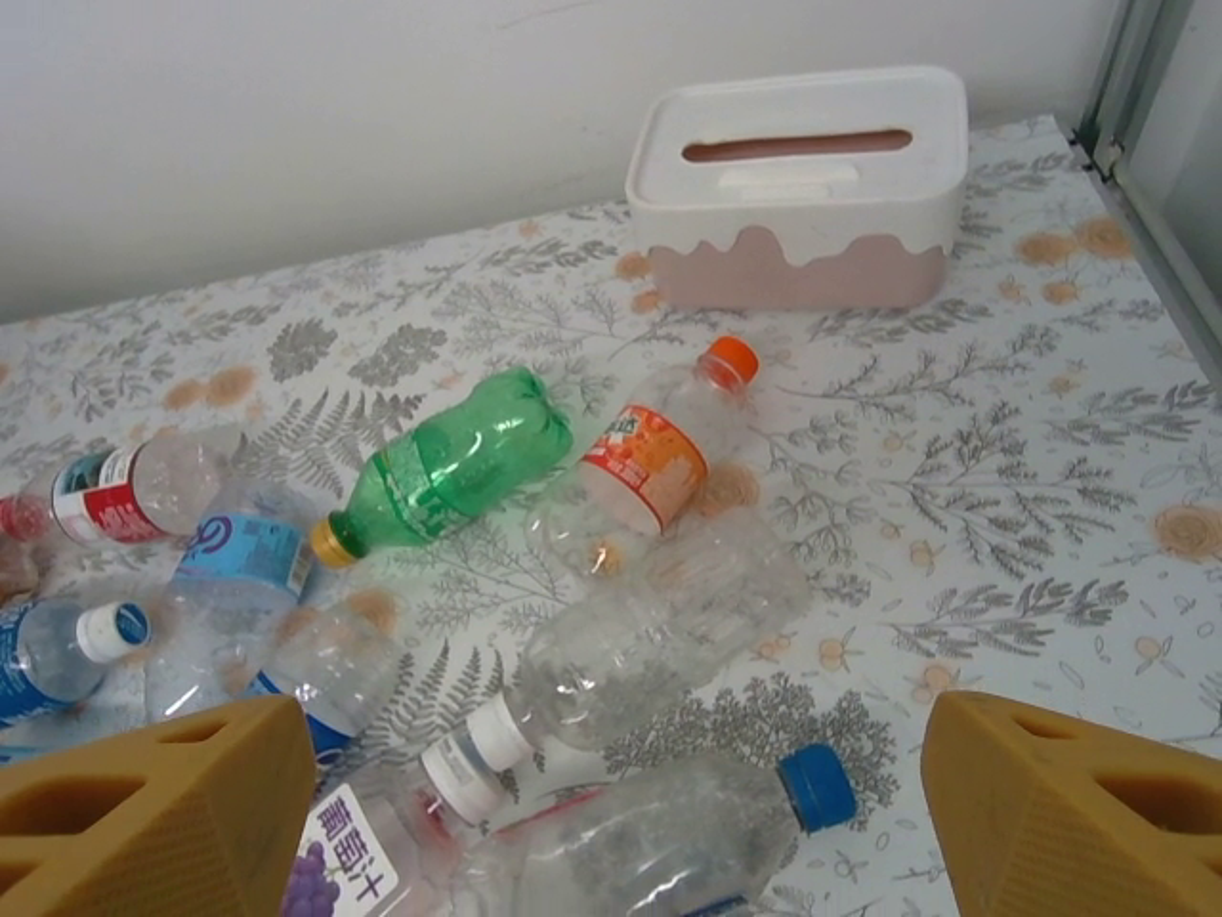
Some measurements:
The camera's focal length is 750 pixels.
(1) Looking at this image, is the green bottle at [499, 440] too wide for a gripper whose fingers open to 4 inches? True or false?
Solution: False.
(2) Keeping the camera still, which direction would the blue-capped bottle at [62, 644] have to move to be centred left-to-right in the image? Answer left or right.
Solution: right
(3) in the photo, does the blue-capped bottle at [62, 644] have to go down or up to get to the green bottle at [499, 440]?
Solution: up
